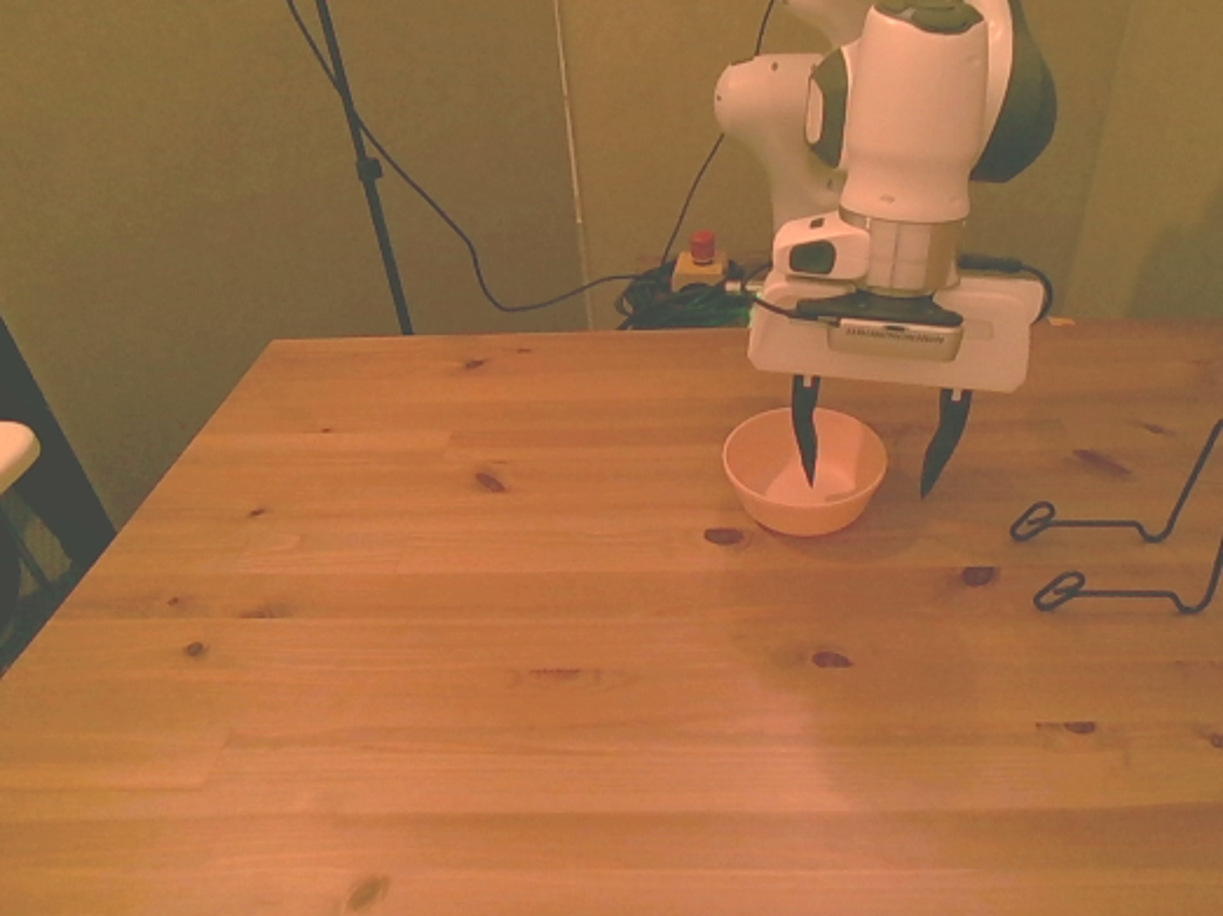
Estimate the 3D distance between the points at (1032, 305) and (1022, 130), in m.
0.125
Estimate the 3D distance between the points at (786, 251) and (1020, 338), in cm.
17.3
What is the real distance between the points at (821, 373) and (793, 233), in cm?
10.4
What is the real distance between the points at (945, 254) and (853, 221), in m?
0.064
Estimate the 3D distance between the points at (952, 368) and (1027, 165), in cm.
16.2
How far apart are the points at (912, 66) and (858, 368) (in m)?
0.211
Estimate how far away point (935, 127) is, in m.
0.571
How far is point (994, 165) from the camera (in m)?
0.675
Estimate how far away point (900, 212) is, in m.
0.596
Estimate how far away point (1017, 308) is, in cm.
63.3
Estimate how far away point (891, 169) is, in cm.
58.9
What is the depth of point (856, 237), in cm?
61.5
